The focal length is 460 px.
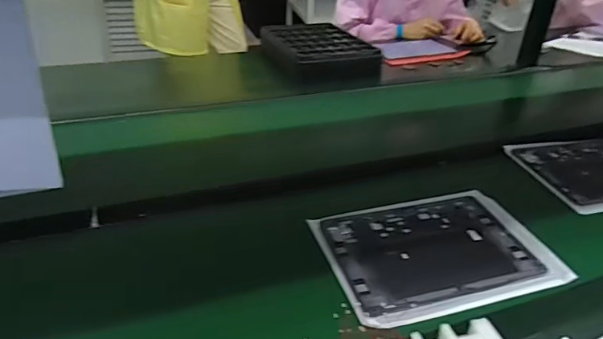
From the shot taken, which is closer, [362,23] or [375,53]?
[375,53]

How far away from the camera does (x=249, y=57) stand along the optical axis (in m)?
2.010

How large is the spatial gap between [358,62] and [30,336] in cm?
85.0

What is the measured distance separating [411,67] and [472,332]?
0.841 metres

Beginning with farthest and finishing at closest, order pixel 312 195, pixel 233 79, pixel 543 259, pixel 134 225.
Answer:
1. pixel 233 79
2. pixel 312 195
3. pixel 134 225
4. pixel 543 259

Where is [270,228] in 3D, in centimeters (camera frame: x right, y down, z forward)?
(-5.5, 10.5, 81.4)

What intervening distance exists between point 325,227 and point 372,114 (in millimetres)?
732

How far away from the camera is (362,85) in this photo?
1170mm

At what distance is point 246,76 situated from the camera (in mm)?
2038

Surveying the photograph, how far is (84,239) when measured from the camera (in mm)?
681

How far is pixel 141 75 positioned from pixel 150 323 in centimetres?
148.5

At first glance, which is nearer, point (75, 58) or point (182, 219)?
point (182, 219)

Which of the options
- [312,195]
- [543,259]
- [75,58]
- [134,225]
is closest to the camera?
[543,259]

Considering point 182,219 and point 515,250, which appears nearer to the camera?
point 515,250

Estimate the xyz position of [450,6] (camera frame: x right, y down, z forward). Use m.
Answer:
(0.482, -0.527, 1.487)

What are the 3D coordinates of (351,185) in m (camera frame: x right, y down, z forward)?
(0.093, 0.029, 0.854)

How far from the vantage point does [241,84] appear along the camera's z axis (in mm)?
2053

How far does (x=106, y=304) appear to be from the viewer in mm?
667

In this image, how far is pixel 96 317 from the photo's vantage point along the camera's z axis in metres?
0.651

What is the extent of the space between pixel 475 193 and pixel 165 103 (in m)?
1.626

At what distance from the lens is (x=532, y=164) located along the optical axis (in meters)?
0.796

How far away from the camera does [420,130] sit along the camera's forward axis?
136.3cm

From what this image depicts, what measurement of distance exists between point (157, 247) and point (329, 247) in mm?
309
